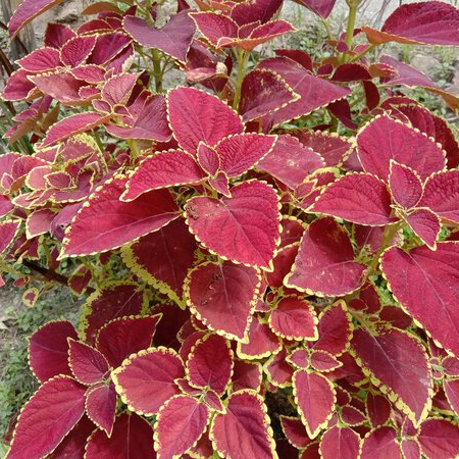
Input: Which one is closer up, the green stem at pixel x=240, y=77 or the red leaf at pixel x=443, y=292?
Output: red leaf
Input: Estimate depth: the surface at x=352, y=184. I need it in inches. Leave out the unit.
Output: 30.0
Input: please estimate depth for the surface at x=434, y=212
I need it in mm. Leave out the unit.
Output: 756
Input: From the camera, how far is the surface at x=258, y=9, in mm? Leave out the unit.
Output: 888
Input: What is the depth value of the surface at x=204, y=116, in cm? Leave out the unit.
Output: 80.1
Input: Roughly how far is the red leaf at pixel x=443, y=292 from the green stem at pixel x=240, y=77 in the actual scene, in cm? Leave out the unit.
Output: 30.7
